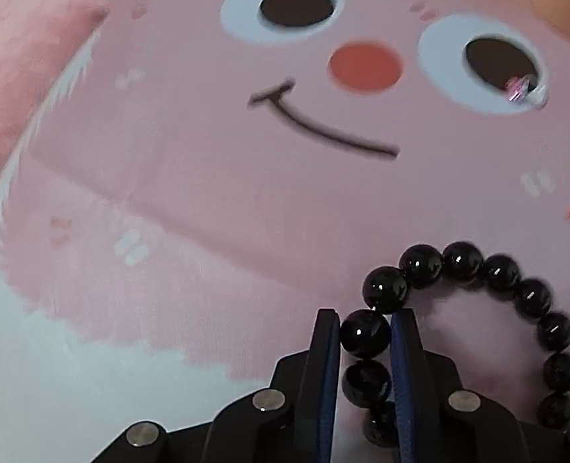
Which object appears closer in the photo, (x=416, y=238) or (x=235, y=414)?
(x=235, y=414)

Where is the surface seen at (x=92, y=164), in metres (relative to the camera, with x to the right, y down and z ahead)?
(-0.094, -0.031, 0.181)

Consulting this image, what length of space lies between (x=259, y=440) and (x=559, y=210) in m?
0.148

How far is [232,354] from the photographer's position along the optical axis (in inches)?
5.68

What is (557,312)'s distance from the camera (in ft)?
0.406

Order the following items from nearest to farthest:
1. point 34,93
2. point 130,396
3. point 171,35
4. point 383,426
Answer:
point 383,426 → point 130,396 → point 171,35 → point 34,93

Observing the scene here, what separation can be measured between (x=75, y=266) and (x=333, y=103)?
13.5 centimetres

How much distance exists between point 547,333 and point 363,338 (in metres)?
0.069

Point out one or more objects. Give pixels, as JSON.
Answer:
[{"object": "black bead bracelet", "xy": [499, 268]}]

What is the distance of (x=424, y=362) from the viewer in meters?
0.087

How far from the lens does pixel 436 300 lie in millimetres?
140

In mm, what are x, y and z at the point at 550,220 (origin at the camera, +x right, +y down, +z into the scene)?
(108, -4, 143)

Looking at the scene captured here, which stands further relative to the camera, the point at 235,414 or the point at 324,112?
the point at 324,112

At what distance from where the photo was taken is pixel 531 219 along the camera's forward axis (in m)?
0.144

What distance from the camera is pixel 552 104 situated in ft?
0.529

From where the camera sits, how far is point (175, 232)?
163mm

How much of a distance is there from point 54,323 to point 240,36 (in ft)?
0.539

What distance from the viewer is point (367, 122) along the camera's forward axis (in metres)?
0.169
